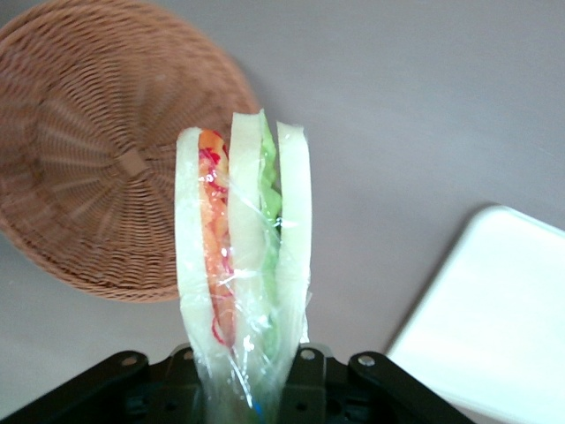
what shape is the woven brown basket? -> round
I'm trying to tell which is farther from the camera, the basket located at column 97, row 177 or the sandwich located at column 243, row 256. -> the basket
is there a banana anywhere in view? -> no, there isn't
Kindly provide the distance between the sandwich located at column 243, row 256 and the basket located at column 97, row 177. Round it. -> roughly 13 inches
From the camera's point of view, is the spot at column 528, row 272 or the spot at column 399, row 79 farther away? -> the spot at column 528, row 272
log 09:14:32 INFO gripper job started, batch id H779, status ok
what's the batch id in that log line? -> H779
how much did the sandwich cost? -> i can't tell its price from the photo.
